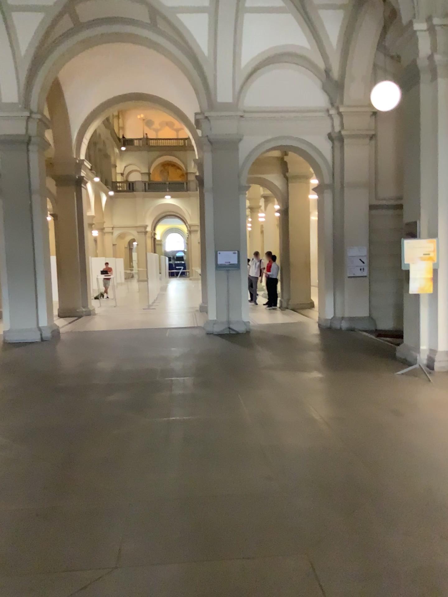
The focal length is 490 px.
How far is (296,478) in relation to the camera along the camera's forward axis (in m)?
3.58

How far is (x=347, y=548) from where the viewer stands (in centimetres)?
271

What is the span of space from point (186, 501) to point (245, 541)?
599mm

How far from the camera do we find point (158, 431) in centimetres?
462

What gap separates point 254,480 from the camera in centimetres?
357

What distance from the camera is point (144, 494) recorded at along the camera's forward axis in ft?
11.1

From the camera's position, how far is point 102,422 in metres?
4.88

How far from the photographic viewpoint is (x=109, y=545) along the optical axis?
9.16 feet

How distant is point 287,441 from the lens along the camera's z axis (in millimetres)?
4320

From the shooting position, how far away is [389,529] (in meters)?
2.88

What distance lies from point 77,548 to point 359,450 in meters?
2.32

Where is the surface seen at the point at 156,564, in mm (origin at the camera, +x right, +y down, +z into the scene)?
(-352, 1439, 2611)

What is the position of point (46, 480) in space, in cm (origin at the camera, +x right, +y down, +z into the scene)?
(-130, 139, 365)

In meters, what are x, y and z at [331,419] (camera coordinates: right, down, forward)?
(1.05, 1.24, 4.81)
